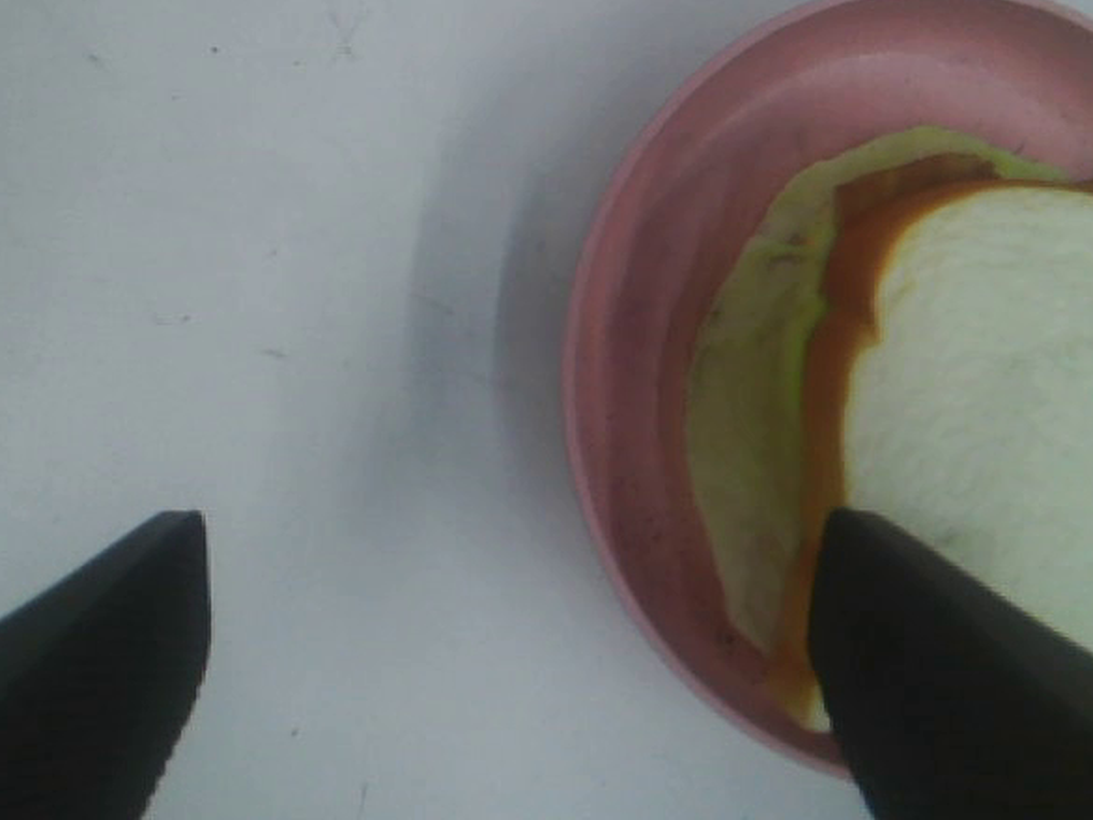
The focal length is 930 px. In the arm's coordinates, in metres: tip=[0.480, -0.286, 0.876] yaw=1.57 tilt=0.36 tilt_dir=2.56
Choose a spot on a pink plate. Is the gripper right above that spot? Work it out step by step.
Pink plate: at (998, 64)
Spot straight below the gripper: (407, 420)
Error right in the picture ≈ 0.162 m
Error up in the picture ≈ 0.097 m
Picture right, in the arm's axes = (cos(yaw), sin(yaw)) = (cos(1.57), sin(1.57)) = (0.001, 1.000)
Picture up, in the arm's axes = (-sin(yaw), cos(yaw)) = (-1.000, 0.001)
Move = error right × picture right + error up × picture up = 0.162 × (0.001, 1.000) + 0.097 × (-1.000, 0.001) = (-0.097, 0.162) m
Goal = tip + move = (0.480, -0.286) + (-0.097, 0.162) = (0.383, -0.124) m
Length of the move = √((-0.097)² + 0.162²) = 0.189 m
Lined up (within 0.02 m)? 0.189 ≥ 0.02, so no
